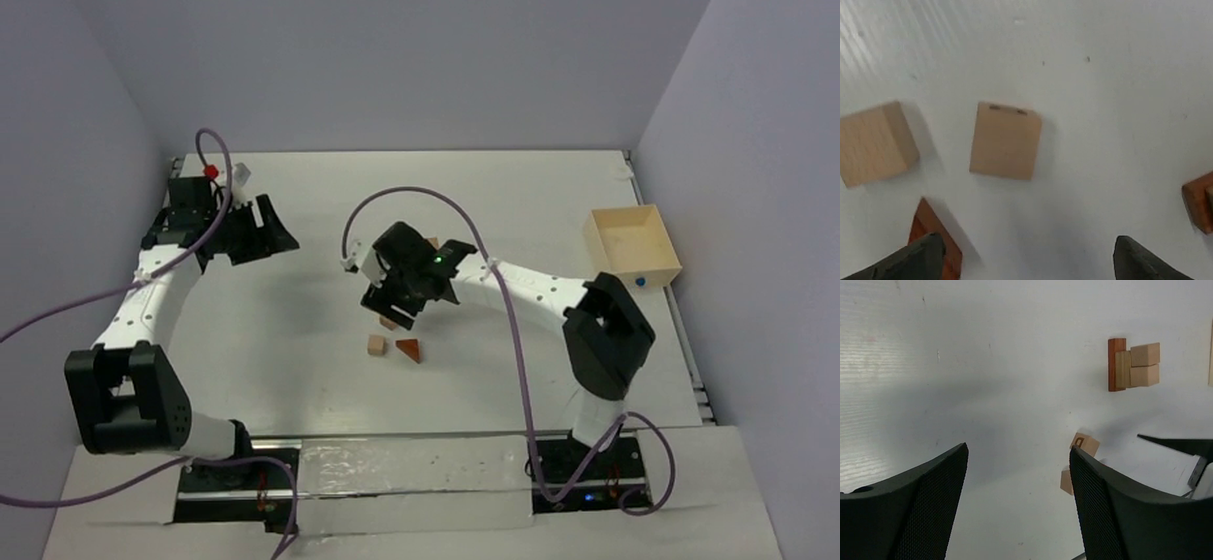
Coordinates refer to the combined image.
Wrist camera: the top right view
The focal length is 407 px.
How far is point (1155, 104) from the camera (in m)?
0.22
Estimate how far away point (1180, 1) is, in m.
0.20
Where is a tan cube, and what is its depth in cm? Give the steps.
Pixel: (869, 144)
Endpoints: (858, 112), (883, 179)
Size in pixels = sqrt((883 - 858)^2 + (179 - 112)^2) = 72 px
Actual size ≈ 3.1 cm
Distance from the camera = focal length * actual size / size in pixels = 407 * 3.1 / 72 = 17.5 cm
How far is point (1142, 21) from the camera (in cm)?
20.4
